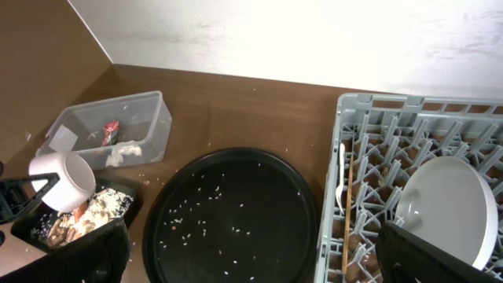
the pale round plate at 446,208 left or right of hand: right
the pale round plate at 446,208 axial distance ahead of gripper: 0.223 m
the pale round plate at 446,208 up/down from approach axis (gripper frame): down by 0.171 m
